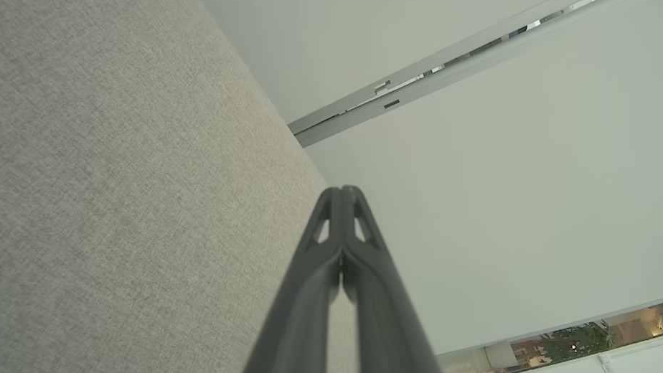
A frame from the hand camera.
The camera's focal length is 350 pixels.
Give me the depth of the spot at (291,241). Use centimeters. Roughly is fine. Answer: 35 cm.
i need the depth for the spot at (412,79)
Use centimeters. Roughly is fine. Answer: 74 cm.
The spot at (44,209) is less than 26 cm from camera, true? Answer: Yep.
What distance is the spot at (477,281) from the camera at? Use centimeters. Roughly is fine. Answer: 112 cm.
